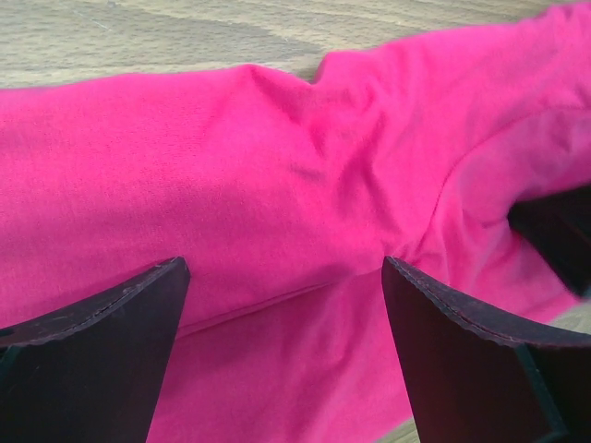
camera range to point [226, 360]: 6.3 in
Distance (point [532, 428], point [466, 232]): 6.4 in
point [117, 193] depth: 5.2 in
